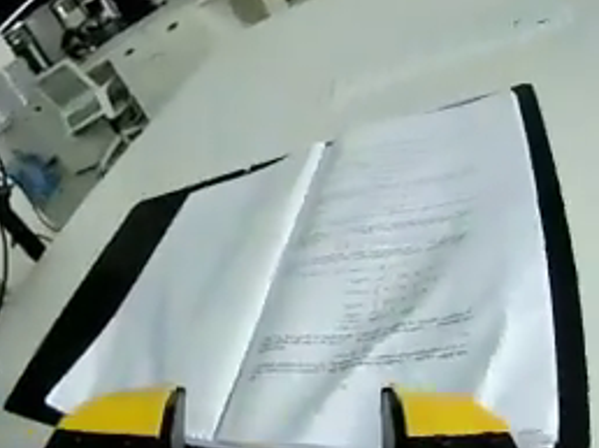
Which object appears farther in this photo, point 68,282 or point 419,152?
point 68,282

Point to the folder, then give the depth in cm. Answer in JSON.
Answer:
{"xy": [553, 286], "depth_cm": 23.6}

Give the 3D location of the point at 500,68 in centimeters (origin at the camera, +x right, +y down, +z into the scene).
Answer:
(19.6, -14.6, 42.9)

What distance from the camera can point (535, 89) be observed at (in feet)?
1.234

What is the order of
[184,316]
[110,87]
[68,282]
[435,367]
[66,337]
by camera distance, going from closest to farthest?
1. [435,367]
2. [184,316]
3. [66,337]
4. [68,282]
5. [110,87]

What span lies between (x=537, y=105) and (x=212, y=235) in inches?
12.21

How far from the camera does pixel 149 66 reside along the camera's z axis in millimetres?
2763

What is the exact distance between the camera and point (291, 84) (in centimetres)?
67.9

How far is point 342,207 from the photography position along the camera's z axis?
36.9 cm

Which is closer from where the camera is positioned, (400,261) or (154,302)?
(400,261)

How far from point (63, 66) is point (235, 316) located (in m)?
3.255

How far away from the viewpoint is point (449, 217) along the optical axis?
30.9 centimetres

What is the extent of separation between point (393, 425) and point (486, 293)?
0.173 metres

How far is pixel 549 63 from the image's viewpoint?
39.2 centimetres

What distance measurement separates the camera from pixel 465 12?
1.875ft

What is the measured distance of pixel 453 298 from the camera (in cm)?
25.7

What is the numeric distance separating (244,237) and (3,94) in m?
3.889

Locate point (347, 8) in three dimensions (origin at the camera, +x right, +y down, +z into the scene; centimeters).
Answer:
(9.3, -40.2, 85.3)
